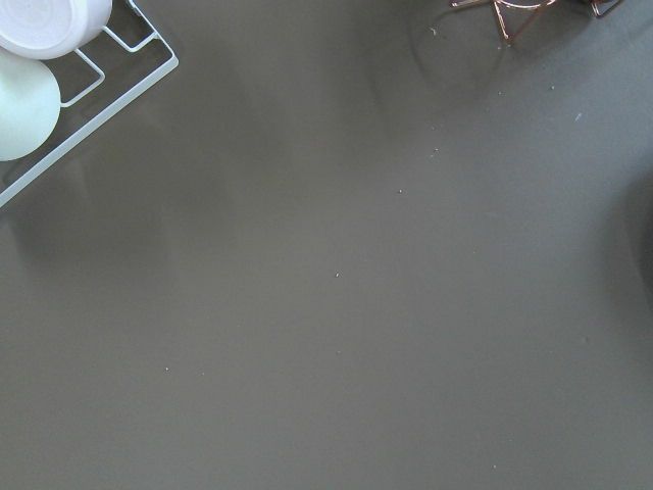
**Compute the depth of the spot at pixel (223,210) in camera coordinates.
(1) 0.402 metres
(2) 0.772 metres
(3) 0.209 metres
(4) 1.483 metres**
1

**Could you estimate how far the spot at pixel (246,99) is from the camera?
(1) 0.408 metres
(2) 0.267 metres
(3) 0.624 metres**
1

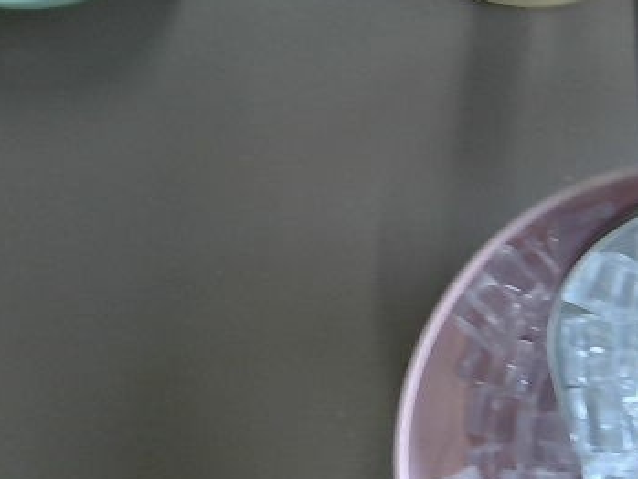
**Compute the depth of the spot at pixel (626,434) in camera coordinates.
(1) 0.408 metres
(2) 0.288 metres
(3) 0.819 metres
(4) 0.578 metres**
2

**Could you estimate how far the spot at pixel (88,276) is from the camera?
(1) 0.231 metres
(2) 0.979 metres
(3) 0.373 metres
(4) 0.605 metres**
3

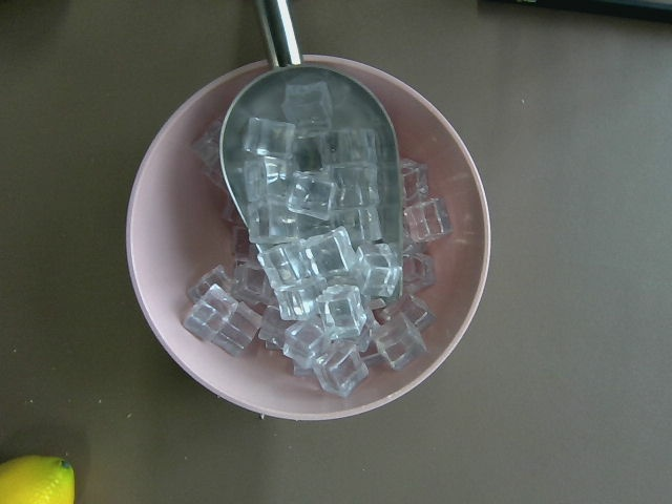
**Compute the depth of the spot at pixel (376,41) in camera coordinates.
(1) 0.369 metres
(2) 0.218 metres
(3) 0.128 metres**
1

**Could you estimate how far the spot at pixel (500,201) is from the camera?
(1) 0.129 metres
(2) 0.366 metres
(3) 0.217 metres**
2

